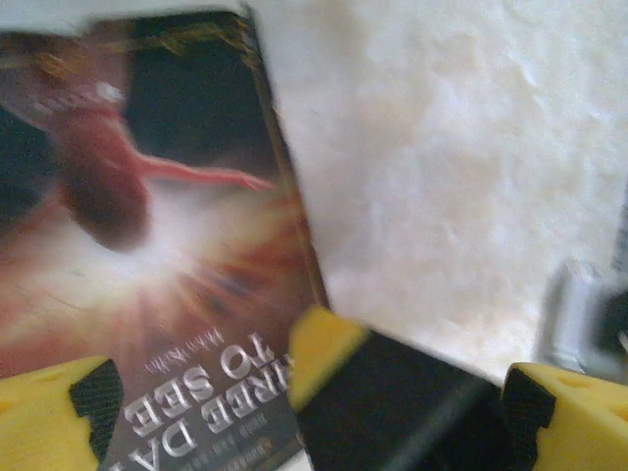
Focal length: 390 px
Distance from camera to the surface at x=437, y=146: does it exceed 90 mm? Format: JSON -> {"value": true}
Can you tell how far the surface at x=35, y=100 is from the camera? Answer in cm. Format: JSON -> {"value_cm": 12.0}
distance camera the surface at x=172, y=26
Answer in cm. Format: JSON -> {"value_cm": 14.0}
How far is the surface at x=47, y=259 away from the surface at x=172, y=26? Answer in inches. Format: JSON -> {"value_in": 3.7}
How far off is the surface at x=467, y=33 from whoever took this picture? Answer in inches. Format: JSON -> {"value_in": 8.8}
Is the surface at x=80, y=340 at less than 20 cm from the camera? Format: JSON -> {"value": true}
